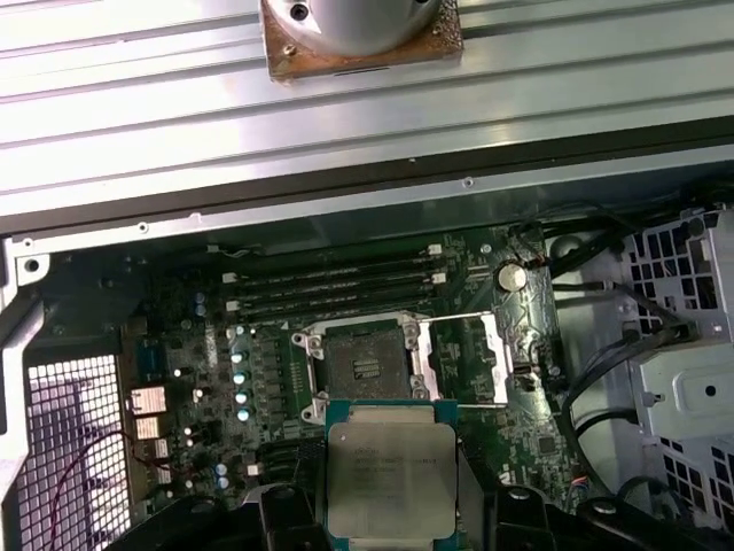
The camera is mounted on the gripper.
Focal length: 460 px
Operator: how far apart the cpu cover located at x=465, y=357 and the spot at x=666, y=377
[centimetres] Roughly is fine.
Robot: Just about 12 centimetres.
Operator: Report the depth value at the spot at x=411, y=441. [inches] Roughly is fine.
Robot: Around 6 inches.
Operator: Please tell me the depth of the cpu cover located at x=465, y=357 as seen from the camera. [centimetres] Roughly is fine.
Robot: Its depth is about 33 centimetres.
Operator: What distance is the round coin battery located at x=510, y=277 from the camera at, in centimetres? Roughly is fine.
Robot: 33 centimetres from the camera.
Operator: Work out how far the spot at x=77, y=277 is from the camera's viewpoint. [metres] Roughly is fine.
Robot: It's 0.23 metres away.
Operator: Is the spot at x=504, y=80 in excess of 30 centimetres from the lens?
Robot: yes
